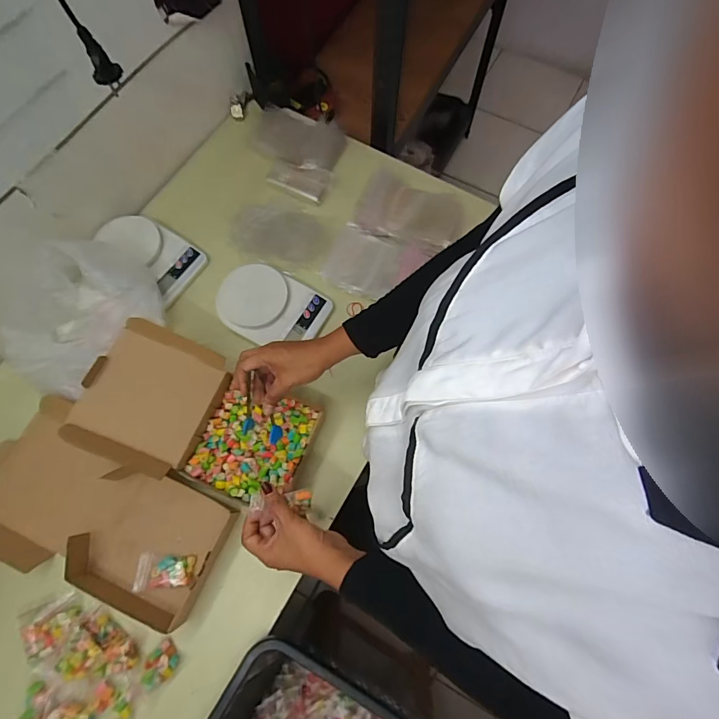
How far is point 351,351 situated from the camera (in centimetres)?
55.1

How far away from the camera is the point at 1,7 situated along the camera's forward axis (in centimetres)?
46.8

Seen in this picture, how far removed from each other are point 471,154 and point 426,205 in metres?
1.114

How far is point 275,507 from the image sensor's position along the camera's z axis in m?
0.484

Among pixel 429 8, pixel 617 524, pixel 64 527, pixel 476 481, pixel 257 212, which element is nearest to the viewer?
pixel 617 524

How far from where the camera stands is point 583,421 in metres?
0.208

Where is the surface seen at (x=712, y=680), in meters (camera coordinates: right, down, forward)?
(0.133, 0.121, 0.159)

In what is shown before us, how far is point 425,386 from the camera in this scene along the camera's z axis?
0.959 ft

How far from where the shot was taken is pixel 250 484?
0.597 metres

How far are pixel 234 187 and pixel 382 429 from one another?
0.612m

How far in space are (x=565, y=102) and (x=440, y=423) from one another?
203.3 cm

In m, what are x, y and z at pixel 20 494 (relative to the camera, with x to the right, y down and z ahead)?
(-0.498, 0.198, 0.620)

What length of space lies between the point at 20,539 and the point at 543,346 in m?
0.731

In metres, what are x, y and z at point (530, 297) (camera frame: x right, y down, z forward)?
(0.102, -0.037, 0.251)

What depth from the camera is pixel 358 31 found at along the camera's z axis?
3.283 ft

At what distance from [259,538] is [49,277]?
428 mm

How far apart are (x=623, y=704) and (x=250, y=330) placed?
1.998 feet

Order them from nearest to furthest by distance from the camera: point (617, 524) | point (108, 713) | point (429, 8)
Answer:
point (617, 524) < point (108, 713) < point (429, 8)

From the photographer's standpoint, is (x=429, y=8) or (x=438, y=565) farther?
(x=429, y=8)

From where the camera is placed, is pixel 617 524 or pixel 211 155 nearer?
pixel 617 524

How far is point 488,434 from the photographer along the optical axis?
246mm

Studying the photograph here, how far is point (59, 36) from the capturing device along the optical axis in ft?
1.749

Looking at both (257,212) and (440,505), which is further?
(257,212)
